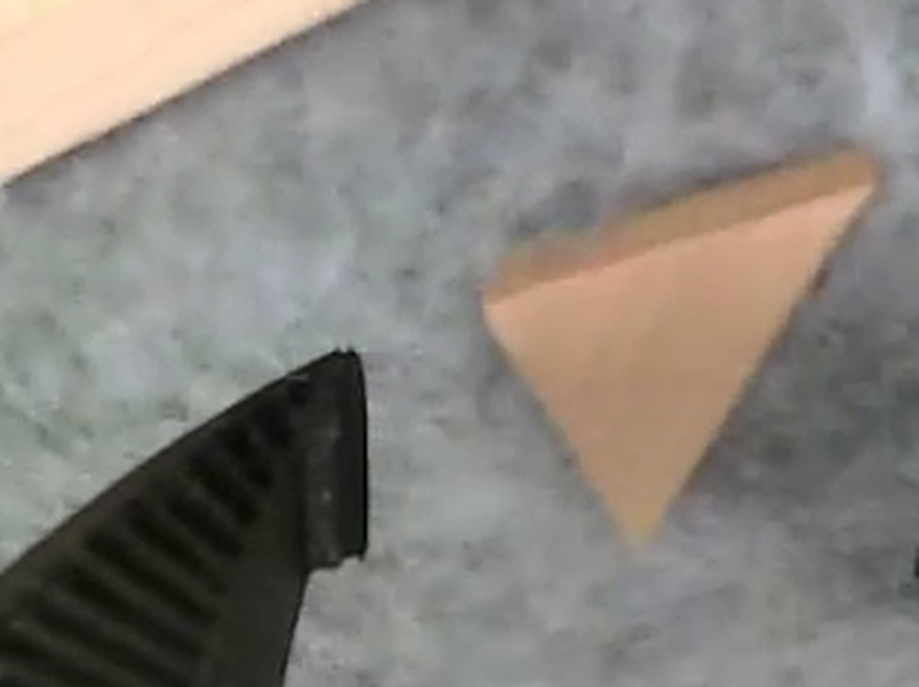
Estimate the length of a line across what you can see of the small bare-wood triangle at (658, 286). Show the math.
True span ≈ 2.0 cm
Endpoints: (579, 234), (765, 357)
Span in pixels = sqrt((765 - 579)^2 + (357 - 234)^2) = 223 px
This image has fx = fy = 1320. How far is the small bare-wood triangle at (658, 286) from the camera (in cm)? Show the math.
Depth = focal length * true span / span in pixels = 1320 * 2.0 / 223 = 11.8 cm
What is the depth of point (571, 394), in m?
0.12
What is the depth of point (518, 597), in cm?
15.1
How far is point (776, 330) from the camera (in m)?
0.12
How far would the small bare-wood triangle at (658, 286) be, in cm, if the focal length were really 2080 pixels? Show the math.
Depth = focal length * true span / span in pixels = 2080 * 2.0 / 223 = 18.7 cm
